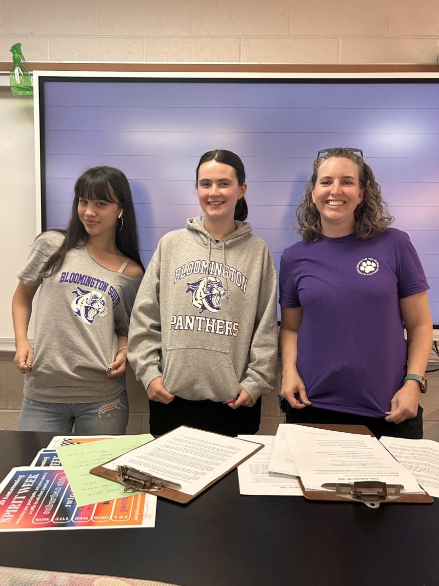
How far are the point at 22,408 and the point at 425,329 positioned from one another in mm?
1532

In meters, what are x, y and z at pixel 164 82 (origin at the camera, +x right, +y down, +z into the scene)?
(-0.26, -1.00, 1.99)

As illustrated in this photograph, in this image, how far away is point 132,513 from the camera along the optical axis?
2.43 ft

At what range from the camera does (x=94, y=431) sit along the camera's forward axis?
1.63 metres

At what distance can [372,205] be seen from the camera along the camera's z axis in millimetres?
1473

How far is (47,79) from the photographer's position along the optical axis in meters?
2.01

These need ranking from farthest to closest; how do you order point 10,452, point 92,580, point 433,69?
point 433,69 > point 10,452 > point 92,580

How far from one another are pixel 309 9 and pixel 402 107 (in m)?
0.65

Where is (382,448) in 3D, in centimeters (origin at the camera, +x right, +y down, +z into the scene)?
(39, 37, 99)

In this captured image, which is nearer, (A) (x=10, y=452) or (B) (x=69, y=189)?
(A) (x=10, y=452)

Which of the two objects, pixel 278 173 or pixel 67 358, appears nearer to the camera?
pixel 67 358

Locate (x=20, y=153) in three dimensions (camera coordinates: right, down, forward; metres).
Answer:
(-1.00, -0.70, 2.11)

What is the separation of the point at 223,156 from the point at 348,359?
2.80 ft

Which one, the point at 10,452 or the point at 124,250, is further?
the point at 124,250

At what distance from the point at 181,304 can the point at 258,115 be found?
3.46ft

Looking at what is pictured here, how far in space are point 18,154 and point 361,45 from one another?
1765 mm

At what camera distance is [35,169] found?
210cm

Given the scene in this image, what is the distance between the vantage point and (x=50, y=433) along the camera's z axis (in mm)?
1079

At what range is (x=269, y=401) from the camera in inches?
83.0

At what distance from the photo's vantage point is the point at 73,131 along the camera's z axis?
2.04 metres

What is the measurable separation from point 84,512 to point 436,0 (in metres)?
2.49

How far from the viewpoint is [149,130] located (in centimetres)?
202

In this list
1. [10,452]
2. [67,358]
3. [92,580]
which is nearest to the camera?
[92,580]
